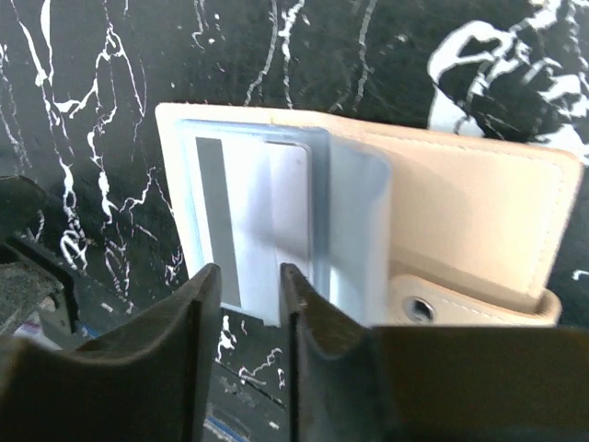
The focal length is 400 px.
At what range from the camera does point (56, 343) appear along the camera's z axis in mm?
367

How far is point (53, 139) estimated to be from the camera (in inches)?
9.03

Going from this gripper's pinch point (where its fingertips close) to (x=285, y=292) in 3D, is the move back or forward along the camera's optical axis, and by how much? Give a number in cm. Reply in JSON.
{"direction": "back", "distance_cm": 3.3}

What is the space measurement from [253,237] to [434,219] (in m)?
0.077

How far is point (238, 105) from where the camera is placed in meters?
0.163

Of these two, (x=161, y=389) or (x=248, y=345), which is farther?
(x=248, y=345)

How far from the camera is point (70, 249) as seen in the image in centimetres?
27.8

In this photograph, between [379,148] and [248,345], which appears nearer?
[379,148]

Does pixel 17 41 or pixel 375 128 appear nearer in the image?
pixel 375 128

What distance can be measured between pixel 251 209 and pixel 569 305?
11.8 centimetres

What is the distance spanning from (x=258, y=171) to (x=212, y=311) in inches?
2.42

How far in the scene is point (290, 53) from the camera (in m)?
0.144

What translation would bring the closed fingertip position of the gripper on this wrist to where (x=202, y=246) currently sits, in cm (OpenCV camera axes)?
(-2.6, -0.7, 4.1)

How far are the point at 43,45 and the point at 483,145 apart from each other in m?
0.214

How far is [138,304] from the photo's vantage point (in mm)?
267

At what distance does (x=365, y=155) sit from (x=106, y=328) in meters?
0.268

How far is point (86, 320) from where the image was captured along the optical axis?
320 millimetres

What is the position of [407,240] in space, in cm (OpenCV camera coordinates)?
(3.7, 0.7, 13.4)

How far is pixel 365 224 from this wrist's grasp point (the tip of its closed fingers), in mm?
47

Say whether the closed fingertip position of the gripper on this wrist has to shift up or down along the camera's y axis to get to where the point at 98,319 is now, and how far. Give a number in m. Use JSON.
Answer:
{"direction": "down", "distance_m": 0.060}

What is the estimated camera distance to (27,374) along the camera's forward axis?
33 millimetres

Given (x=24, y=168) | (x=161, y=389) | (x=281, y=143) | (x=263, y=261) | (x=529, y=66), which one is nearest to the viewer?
(x=161, y=389)

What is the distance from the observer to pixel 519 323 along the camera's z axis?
11.8 centimetres

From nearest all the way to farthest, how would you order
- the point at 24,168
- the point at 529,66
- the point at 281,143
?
1. the point at 529,66
2. the point at 281,143
3. the point at 24,168

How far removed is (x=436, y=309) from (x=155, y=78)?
0.149m

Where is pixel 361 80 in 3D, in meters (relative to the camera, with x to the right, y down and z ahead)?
(0.022, -0.048, 0.137)

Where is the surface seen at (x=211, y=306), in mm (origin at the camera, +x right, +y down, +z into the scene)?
(-25, 26, 119)
